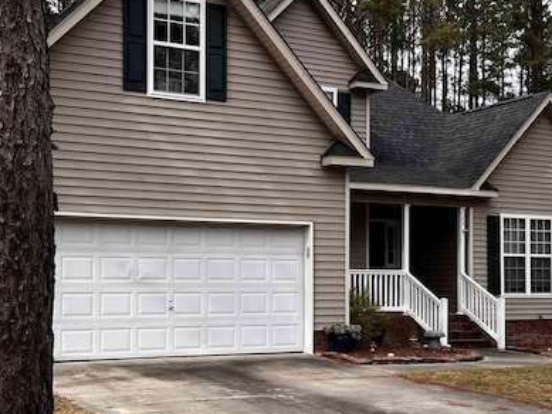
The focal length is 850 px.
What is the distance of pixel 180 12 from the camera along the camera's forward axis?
1426 cm

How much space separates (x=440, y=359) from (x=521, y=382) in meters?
2.54

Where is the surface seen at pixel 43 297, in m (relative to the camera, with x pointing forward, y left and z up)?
(4.71, 1.32, -0.51)

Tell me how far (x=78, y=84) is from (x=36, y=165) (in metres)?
8.75

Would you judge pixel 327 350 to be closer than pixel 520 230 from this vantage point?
Yes

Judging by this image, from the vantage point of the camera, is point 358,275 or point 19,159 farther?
point 358,275

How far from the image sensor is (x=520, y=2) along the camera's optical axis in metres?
36.1

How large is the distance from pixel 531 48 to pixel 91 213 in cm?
2807

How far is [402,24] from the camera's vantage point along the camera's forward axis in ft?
122

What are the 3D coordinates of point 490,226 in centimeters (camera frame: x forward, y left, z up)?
(1917, -480, -44)

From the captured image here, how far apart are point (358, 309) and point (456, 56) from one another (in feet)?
83.1

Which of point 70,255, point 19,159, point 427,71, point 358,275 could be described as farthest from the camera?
point 427,71

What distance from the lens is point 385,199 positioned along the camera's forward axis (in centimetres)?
1777

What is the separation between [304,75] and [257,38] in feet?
3.38

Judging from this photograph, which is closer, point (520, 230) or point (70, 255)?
point (70, 255)

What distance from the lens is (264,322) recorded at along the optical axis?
14681 mm

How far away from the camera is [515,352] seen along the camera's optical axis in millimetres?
17768

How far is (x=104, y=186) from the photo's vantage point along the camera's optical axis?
13256 mm

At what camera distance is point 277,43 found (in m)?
14.5

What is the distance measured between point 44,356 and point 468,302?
1507cm

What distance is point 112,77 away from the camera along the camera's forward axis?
1351 centimetres

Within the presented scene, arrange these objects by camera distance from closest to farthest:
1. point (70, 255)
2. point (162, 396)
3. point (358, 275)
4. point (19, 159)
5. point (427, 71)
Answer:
point (19, 159) < point (162, 396) < point (70, 255) < point (358, 275) < point (427, 71)

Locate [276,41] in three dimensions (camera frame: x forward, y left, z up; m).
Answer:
(14.53, 0.01, 2.80)
